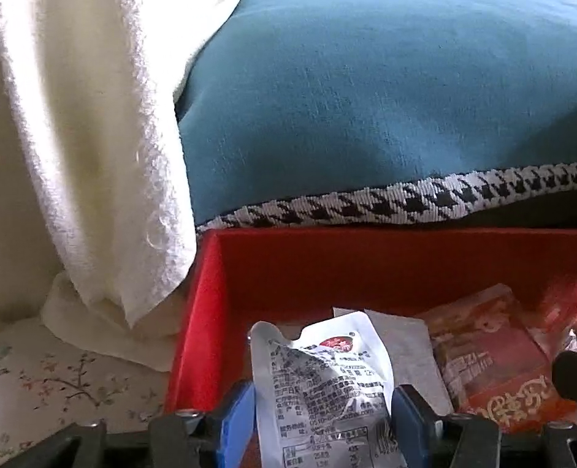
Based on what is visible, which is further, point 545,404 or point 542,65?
point 542,65

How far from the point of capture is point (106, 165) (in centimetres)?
21.4

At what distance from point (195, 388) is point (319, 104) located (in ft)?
0.528

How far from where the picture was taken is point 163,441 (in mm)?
83

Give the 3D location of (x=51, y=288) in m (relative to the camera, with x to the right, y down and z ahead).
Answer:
(-0.179, 0.036, 0.309)

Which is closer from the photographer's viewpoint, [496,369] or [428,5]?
[496,369]

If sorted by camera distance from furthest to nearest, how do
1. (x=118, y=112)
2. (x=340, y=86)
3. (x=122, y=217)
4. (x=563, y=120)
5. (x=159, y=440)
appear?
1. (x=563, y=120)
2. (x=340, y=86)
3. (x=122, y=217)
4. (x=118, y=112)
5. (x=159, y=440)

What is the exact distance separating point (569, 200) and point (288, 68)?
23.6 cm

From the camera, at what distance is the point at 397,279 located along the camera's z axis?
0.289 m

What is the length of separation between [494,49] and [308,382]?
0.239 meters

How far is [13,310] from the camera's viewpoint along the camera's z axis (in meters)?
0.310

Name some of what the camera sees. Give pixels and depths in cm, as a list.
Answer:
- red box [382, 266]: 28.5 cm
- white snack pouch [330, 413]: 13.7 cm
- orange-red packet [492, 364]: 24.2 cm

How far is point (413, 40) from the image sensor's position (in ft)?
0.831

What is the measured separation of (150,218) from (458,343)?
0.191 metres

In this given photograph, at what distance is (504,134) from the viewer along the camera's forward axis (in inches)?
10.37

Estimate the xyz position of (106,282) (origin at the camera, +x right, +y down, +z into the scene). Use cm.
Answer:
(-10.5, 2.5, 24.7)

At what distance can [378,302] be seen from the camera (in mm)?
300

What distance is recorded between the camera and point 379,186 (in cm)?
25.2
